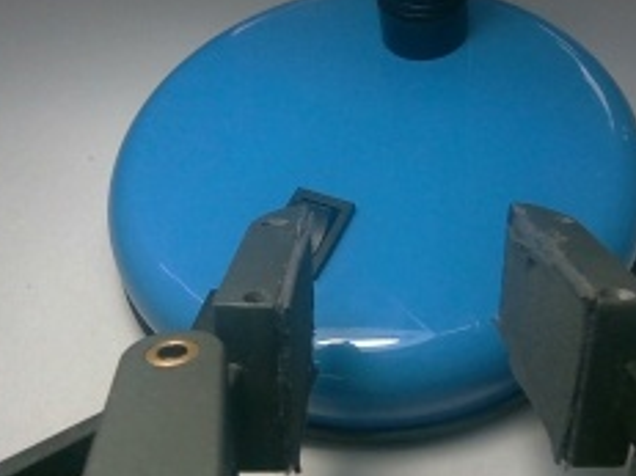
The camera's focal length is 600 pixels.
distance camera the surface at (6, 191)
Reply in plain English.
The distance between the lens and the surface at (6, 191) is 0.192 m.
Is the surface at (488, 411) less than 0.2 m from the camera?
Yes
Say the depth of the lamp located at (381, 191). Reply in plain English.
The range from the camera to the lamp located at (381, 191) is 0.139 m.
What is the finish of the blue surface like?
It is smooth and glossy, with bright reflections near its edges.
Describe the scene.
A glossy blue, rounded base with a dark post rising from its far side sits on a pale surface. Two dark gripper jaws reach in from the bottom, on either side of its near part. A small black-framed switch is set into the blue top, partly hidden by the left jaw.
